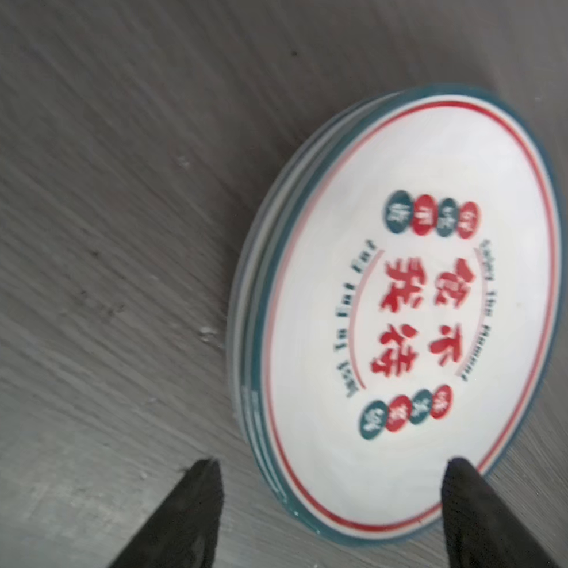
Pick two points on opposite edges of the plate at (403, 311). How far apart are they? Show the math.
Physical size ≈ 18.7 cm
Opposite edges: (315, 529), (491, 97)
Size in pixels = √((491 − 315)² + (529 − 97)²) = 466 px
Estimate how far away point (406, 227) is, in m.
0.183
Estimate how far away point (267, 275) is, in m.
0.128
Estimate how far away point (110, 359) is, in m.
0.143
